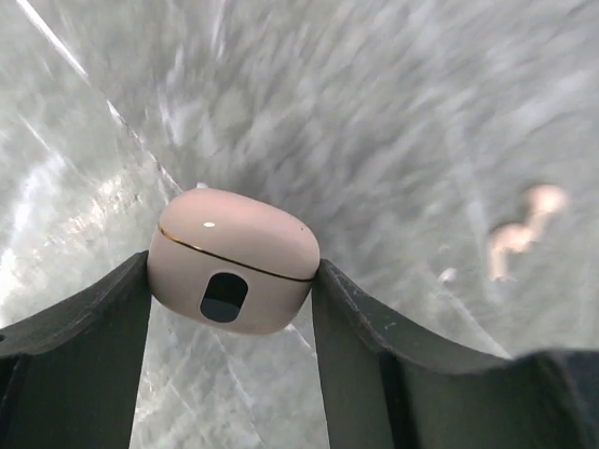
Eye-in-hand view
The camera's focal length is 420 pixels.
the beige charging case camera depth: 12 cm
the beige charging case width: 5 cm
